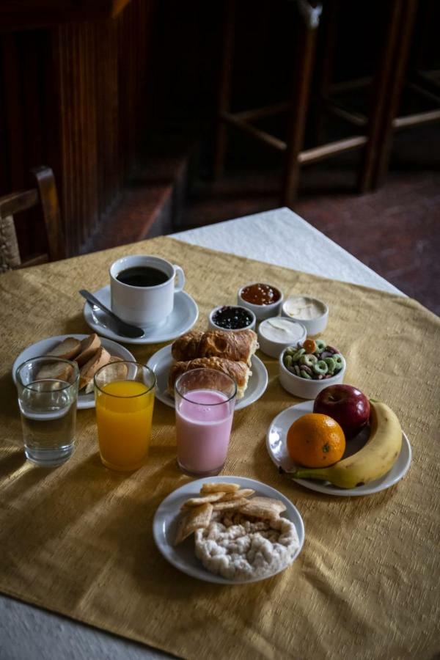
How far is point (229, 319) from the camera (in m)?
1.368
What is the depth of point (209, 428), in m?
1.082
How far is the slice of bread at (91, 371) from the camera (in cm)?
121.4
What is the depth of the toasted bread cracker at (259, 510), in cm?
96.6
